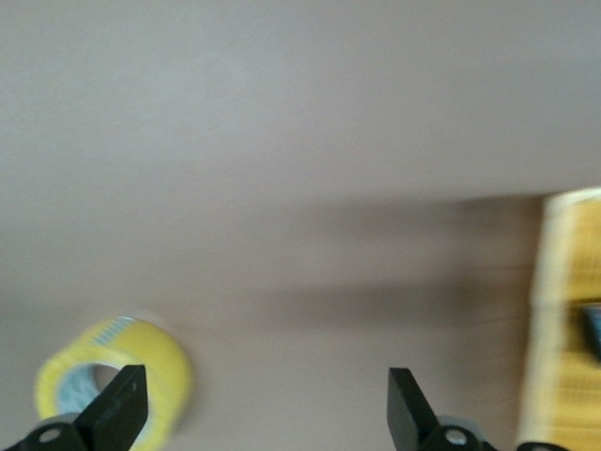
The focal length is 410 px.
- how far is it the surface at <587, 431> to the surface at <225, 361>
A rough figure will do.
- It comes to 12 inches.
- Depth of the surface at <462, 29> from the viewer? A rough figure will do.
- It's 12 inches away.
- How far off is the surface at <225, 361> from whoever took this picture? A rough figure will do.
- 14 inches.
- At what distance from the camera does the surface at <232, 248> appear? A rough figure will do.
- The camera is 13 inches from the surface at <232, 248>.
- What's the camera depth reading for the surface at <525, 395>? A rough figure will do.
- The surface at <525, 395> sits about 13 inches away.
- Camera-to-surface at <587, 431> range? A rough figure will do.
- The camera is 13 inches from the surface at <587, 431>.
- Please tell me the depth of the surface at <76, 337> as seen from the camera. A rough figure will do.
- Its depth is about 14 inches.
